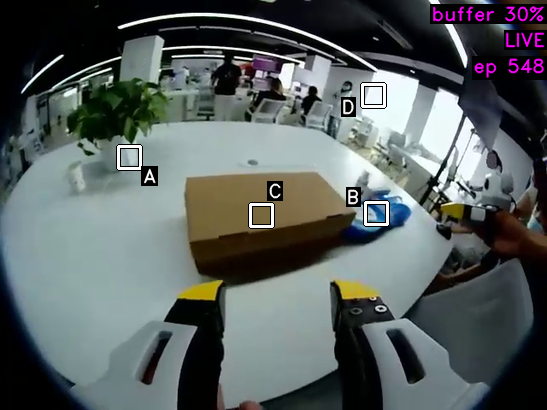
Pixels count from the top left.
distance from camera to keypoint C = 27.0 centimeters.
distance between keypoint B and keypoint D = 568.1 centimeters.
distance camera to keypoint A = 42.5 centimeters.
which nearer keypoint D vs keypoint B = Keypoint B.
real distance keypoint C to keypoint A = 51.7 centimeters.
